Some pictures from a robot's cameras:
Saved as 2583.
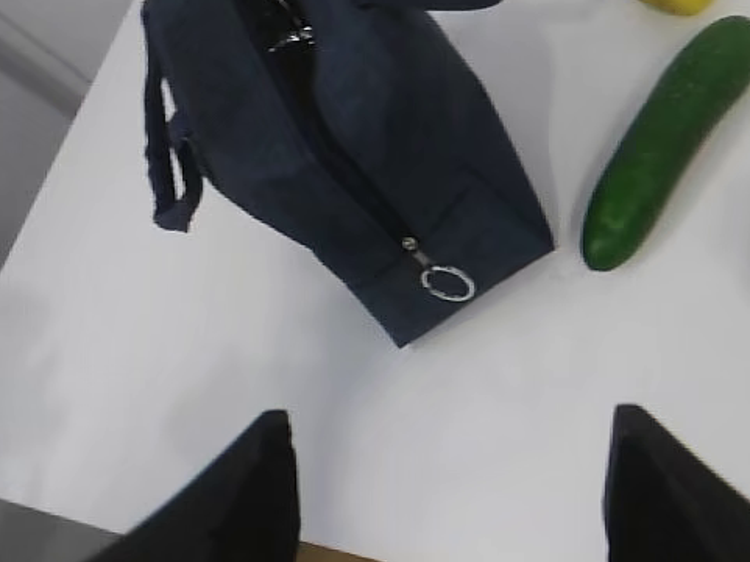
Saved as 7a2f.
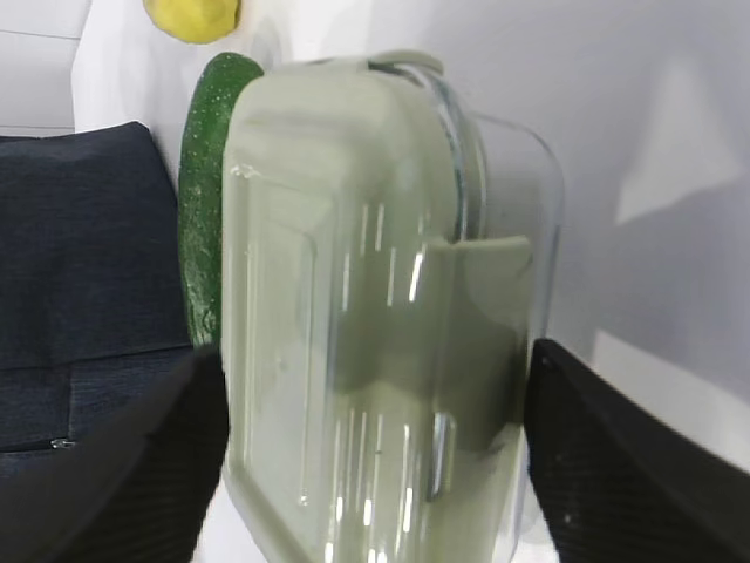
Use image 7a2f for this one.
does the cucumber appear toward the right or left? Left.
